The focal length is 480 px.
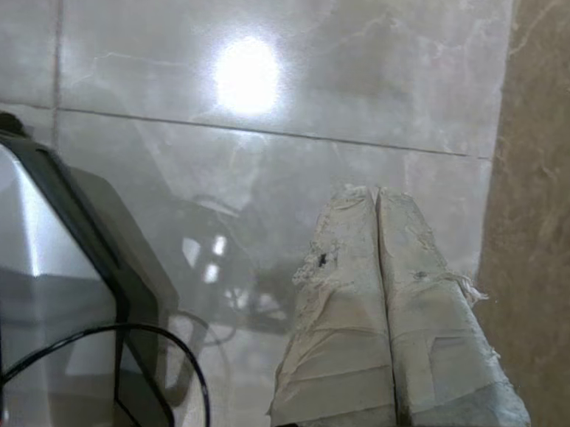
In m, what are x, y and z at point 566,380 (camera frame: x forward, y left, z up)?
(0.434, -0.279, -0.166)

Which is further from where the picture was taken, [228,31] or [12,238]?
[228,31]

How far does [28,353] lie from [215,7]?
0.429 metres

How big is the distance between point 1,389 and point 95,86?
354 millimetres

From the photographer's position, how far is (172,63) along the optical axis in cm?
59.3

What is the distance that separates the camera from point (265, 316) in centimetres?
63.3

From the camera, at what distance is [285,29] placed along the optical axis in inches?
23.40

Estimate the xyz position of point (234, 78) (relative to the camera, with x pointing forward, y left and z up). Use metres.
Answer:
(0.598, 0.061, 0.167)

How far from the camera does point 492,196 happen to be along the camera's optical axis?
616 millimetres

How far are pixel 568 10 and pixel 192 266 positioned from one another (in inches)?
20.91

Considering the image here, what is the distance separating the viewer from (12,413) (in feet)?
1.287

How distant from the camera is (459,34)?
1.986 ft

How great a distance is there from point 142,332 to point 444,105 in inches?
18.04

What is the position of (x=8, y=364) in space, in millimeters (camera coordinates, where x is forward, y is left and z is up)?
(390, 218, -121)

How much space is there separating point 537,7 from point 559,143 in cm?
18.7

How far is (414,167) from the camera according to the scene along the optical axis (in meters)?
0.621

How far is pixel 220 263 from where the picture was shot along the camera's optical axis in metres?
0.623

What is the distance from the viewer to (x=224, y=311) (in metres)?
0.630

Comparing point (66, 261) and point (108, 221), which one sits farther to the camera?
point (108, 221)

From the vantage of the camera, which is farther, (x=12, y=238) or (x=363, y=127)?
(x=363, y=127)

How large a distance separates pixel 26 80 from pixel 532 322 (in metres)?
0.650
